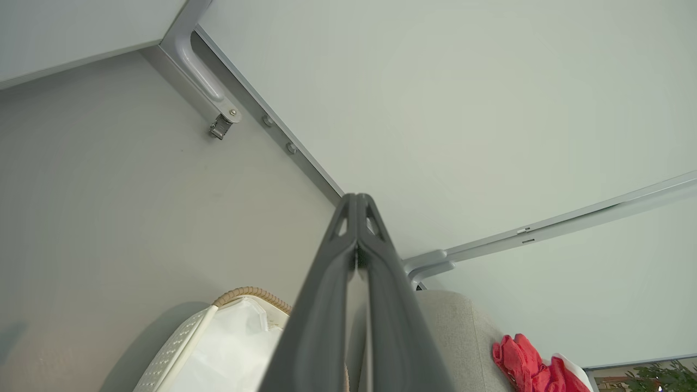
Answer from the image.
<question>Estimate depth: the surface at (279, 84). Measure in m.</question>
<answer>approx. 0.641 m</answer>
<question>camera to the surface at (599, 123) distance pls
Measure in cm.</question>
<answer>approx. 51.3 cm</answer>
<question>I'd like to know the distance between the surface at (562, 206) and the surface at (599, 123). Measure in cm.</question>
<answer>approx. 22.4 cm</answer>
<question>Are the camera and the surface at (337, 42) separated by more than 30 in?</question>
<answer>no</answer>
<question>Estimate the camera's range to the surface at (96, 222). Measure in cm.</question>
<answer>approx. 35.0 cm</answer>
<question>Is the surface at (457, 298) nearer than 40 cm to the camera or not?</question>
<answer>no</answer>
